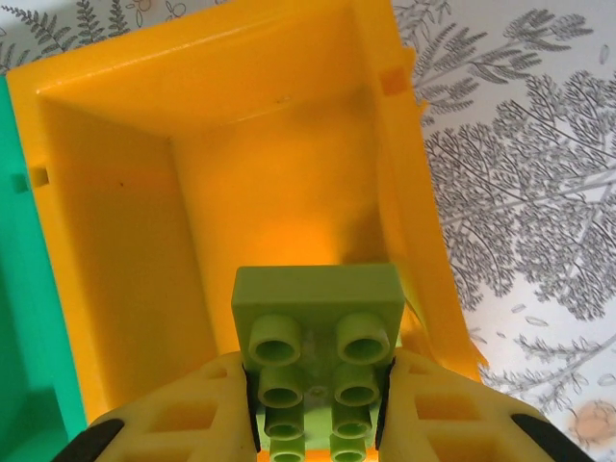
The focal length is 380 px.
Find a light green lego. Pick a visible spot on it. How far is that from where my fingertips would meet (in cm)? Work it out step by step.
Where the fingertips would meet: pixel (315, 373), depth ≈ 9.3 cm
Light green lego: pixel (318, 327), depth ≈ 7.5 cm
Ahead = object depth − fingertip depth = 7.5 − 9.3 = -1.8 cm
Right of the fingertips ≈ 0.0 cm
Down from the fingertips ≈ -1.6 cm
Distance = √(ahead² + right² + down²) = √((-1.8)² + 0.0² + (-1.6)²) = 2.4 cm
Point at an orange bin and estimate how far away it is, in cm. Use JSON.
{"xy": [243, 132], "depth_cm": 18.2}
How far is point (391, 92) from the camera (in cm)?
9.9
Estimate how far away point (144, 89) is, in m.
0.129
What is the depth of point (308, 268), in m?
0.077
